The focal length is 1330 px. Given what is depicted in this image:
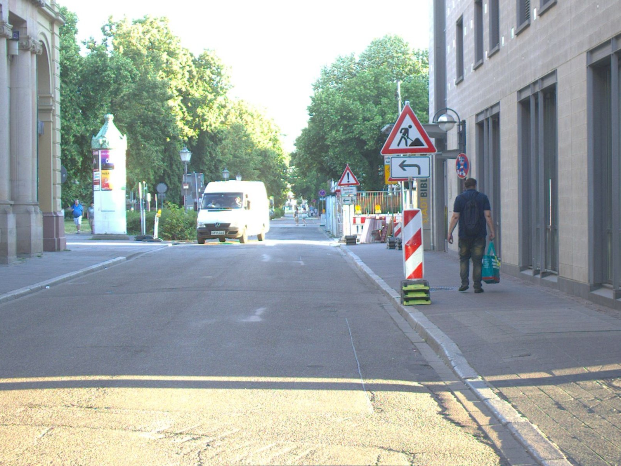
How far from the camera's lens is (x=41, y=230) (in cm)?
3556

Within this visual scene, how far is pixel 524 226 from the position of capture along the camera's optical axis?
25044 millimetres

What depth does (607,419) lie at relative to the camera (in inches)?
375

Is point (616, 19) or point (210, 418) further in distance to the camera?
point (616, 19)

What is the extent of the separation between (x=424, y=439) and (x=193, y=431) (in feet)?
5.17

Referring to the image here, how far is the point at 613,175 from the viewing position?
1824 cm

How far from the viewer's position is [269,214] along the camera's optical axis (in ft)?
178

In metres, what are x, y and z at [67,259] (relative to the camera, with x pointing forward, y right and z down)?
(34.75, -6.34, 0.70)

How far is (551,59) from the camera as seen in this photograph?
72.0ft

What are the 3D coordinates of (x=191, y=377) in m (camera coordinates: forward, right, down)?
(11.91, -1.07, 1.28)

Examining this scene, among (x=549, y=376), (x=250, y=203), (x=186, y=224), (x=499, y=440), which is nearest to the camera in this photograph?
(x=499, y=440)

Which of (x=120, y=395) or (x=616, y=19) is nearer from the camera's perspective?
(x=120, y=395)

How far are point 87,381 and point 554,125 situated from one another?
12356 millimetres

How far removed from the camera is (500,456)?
840 cm

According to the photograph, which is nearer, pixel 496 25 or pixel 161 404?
pixel 161 404

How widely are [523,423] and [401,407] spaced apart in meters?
1.21

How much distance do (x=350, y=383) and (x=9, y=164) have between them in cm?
2260

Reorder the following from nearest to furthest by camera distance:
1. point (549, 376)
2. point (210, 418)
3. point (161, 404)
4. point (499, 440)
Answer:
point (499, 440), point (210, 418), point (161, 404), point (549, 376)

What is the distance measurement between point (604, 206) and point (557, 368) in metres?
6.59

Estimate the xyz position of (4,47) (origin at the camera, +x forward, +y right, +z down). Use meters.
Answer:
(32.75, -7.52, -4.53)

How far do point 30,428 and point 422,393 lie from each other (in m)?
3.60

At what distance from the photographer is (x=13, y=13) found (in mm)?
32695

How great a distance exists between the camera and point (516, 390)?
11.2 meters
